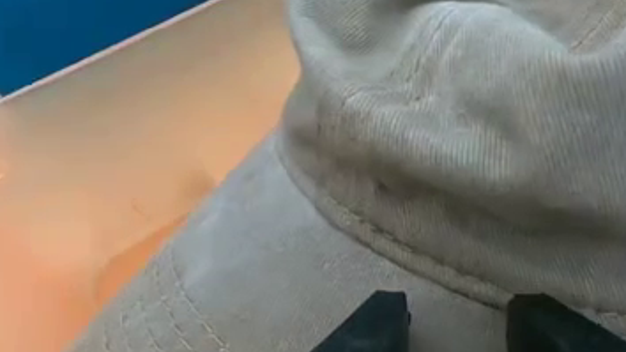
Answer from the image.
<question>Depth estimate for the spot at pixel (481, 170), please. Round it.</question>
<answer>about 9cm</answer>
<question>Is the camera more than 8cm away from the spot at pixel (384, 229)? Return a boolean.</question>
<answer>true</answer>
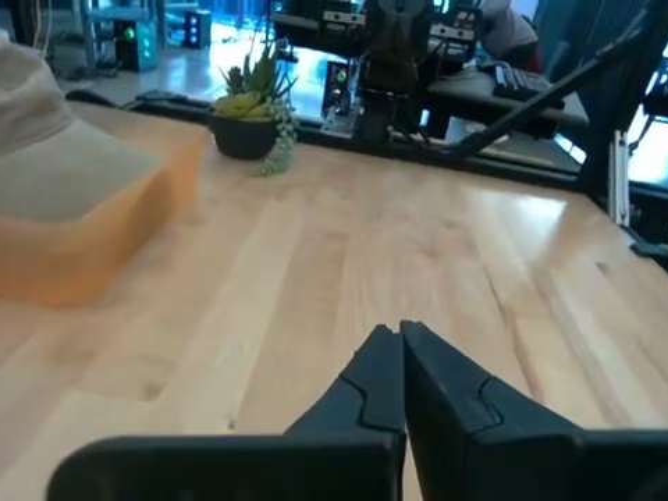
<question>Depth estimate for the spot at pixel (124, 233), please. Round it.</question>
<answer>about 35cm</answer>
<question>Is the camera more than 40cm away from the spot at pixel (135, 380)? Return a boolean.</question>
<answer>false</answer>
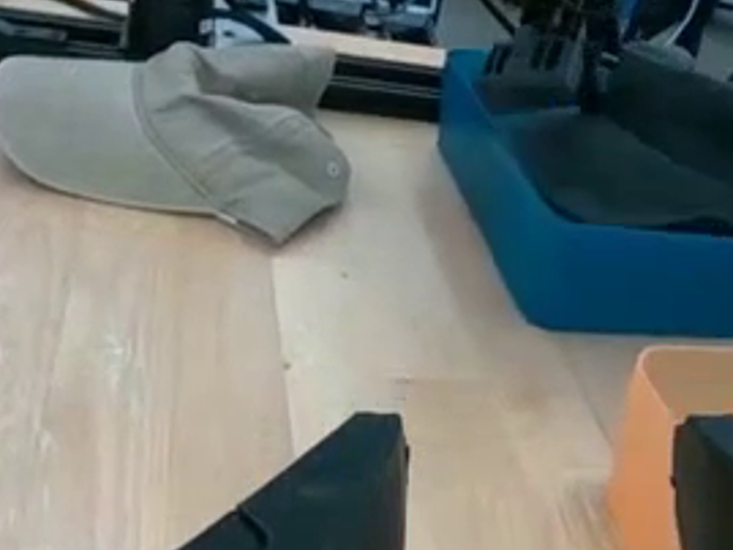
<question>Depth estimate for the spot at pixel (461, 344), please. Round it.</question>
<answer>about 43cm</answer>
<question>Is the camera more than 6cm away from the spot at pixel (677, 461)? Return a boolean.</question>
<answer>true</answer>
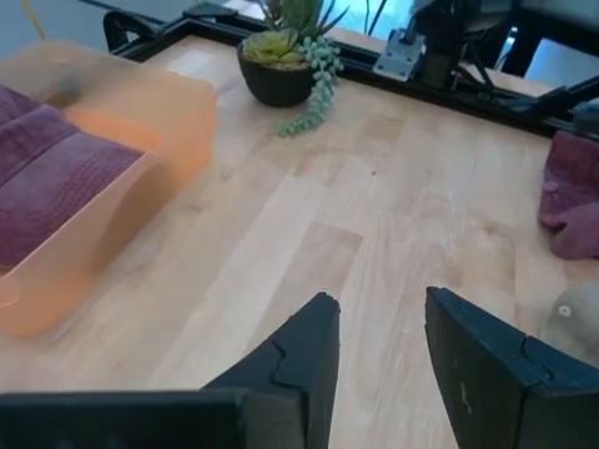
<question>Depth estimate for the spot at pixel (416, 195), please. Round it.</question>
<answer>about 41cm</answer>
<question>Is the camera more than 60cm away from the spot at pixel (79, 76)? Return a boolean.</question>
<answer>false</answer>
